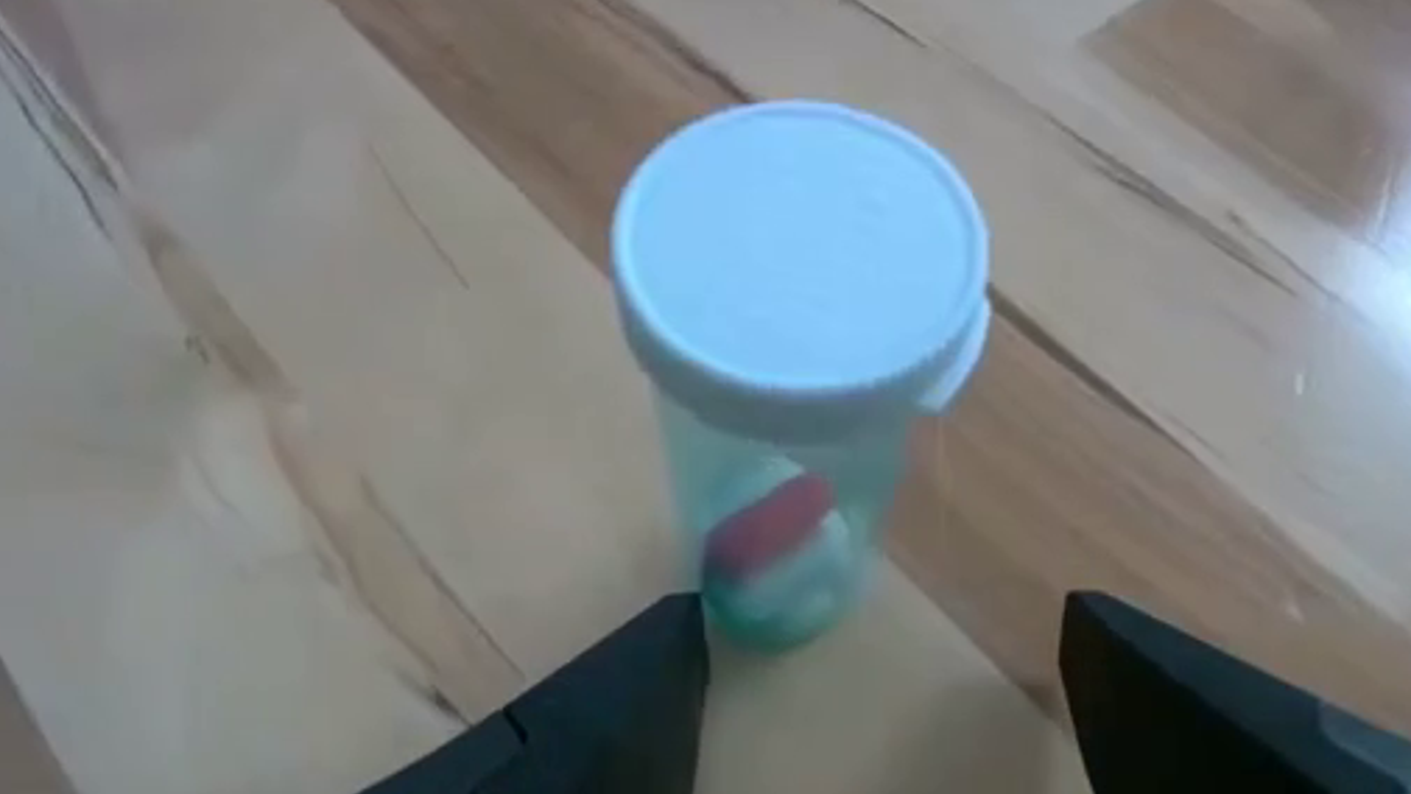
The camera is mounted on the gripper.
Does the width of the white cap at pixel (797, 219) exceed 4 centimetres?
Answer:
no
